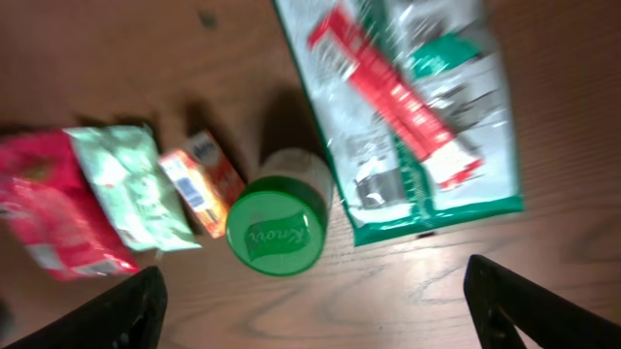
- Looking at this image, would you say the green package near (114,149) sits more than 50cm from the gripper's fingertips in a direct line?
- no
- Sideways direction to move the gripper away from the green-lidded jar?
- right
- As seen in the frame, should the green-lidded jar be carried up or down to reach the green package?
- up
